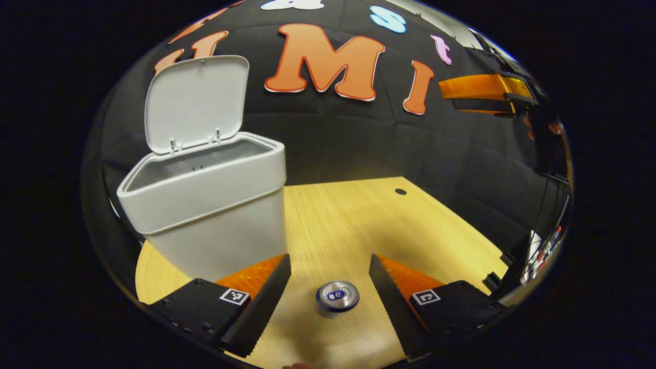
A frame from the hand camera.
(1) How much farther away does the light wood tabletop at (359, 215) sit than the upright pop can at (337, 295)? A rough figure will do.
Solution: 317 millimetres
(2) Between the bin at (205, 205) and the upright pop can at (337, 295), how far is it? A rough figure will do.
Solution: 245 millimetres
(3) Is the spot at (269, 277) nearer the camera than the spot at (326, 272) is? Return a boolean.
Solution: True
(4) which of the bin at (205, 205) and the spot at (446, 166) does the camera see from farther away
Solution: The spot at (446, 166)
(5) Is the spot at (216, 142) more than 600 millimetres from where the picture was taken? Return a boolean.
Solution: False
